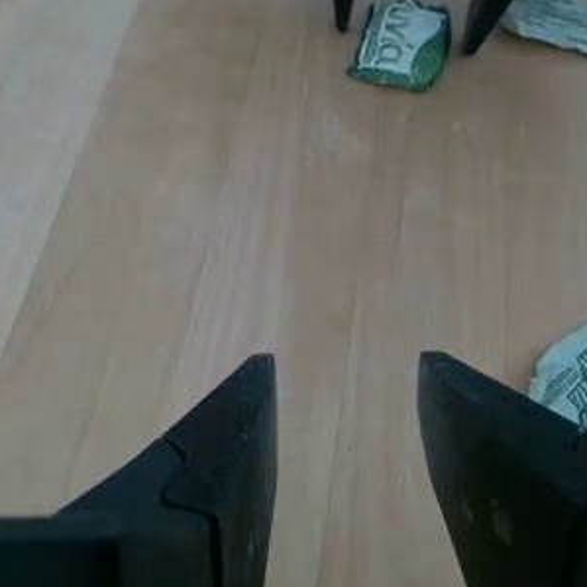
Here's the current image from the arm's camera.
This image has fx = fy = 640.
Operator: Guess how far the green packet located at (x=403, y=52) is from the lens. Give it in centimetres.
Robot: I'd say 22.7cm.
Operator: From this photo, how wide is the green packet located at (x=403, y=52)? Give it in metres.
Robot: Approximately 0.031m.
